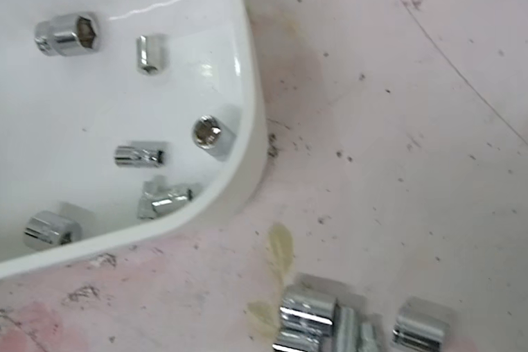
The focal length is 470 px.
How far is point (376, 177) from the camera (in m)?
0.243
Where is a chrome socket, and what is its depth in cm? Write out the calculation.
Location: (70, 34)
Edge pixels: (35, 40), (98, 30)
Size in the image = sqrt((98 - 35)^2 + (40 - 30)^2) = 64 px
Physical size ≈ 3.7 cm
Depth = focal length * physical size / size in the image = 470 * 3.7 / 64 = 27.2 cm
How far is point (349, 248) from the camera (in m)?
0.235
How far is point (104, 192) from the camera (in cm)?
26.7
